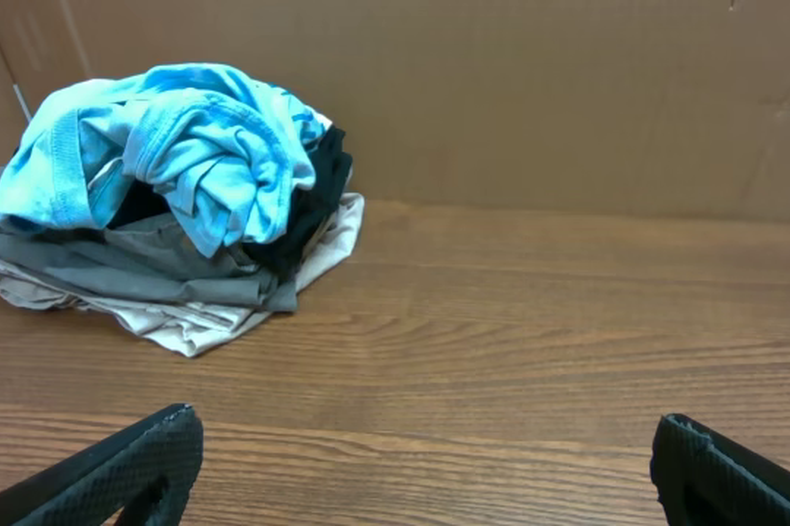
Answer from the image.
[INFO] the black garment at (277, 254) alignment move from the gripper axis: Left by 11.8 cm; down by 8.2 cm.
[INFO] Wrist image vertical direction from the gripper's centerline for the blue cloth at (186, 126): Up.
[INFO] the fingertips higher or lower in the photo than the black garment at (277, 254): Lower.
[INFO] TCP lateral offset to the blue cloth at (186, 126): Left by 16.6 cm.
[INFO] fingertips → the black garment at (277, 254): 29.7 cm.
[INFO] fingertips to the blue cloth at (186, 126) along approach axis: 25.9 cm.
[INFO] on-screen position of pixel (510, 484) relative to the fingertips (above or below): Below.
